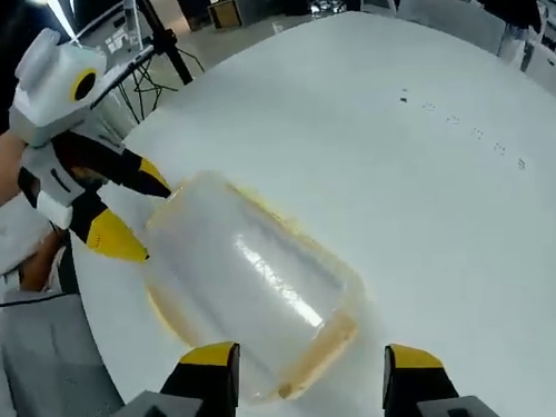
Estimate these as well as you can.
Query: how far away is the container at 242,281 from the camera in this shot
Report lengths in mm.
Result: 219 mm.
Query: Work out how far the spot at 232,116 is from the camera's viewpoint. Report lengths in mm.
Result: 370 mm.
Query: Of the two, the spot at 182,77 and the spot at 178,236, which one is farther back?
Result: The spot at 182,77.
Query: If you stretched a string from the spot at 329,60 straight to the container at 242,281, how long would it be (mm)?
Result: 451 mm.
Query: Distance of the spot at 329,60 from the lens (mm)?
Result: 413 mm.
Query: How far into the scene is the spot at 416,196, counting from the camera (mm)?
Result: 217 mm.
